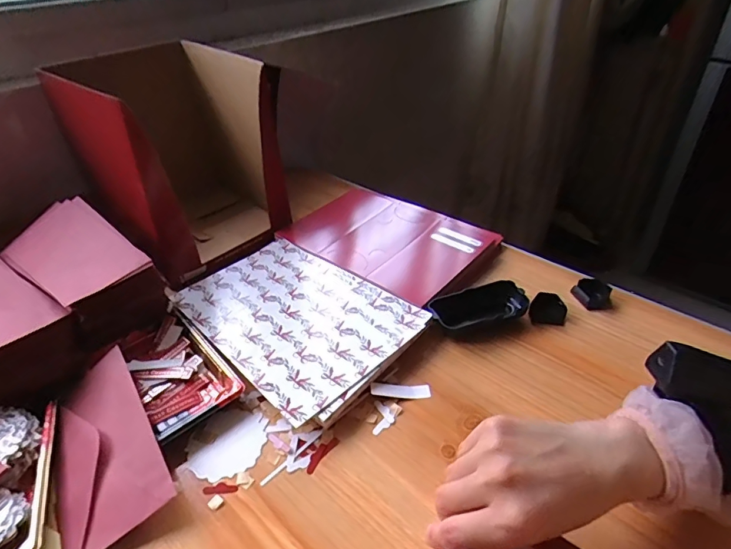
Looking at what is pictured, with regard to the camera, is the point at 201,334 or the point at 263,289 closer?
the point at 201,334

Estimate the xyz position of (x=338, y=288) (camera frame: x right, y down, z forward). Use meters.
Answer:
(-0.033, 0.017, 0.542)

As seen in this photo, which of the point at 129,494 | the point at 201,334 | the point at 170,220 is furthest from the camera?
the point at 170,220

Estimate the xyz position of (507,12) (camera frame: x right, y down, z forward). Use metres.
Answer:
(0.368, -0.681, 1.163)

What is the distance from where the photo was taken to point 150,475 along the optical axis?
36.3cm

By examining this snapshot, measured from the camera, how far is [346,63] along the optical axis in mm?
1286

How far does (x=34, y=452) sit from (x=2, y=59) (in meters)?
0.522

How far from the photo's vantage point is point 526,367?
46.3 centimetres

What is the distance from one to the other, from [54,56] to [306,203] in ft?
1.373

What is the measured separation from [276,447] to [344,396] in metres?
0.075

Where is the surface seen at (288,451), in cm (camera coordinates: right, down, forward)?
(-6.9, 15.8, 40.0)

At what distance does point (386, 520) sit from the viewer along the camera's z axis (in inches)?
13.78

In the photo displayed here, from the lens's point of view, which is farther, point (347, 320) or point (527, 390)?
point (347, 320)

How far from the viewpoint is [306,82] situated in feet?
2.692

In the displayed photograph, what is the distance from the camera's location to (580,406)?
0.422 m

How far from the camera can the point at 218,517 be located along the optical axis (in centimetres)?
35.9

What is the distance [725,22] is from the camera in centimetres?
114.0

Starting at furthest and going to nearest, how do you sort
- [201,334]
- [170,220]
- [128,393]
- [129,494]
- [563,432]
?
[170,220], [201,334], [128,393], [129,494], [563,432]

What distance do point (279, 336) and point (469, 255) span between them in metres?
0.271

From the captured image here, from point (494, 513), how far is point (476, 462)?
35 millimetres

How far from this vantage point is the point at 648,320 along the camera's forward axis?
0.503 m

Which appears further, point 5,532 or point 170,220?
point 170,220

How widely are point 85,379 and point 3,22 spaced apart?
47.4 centimetres
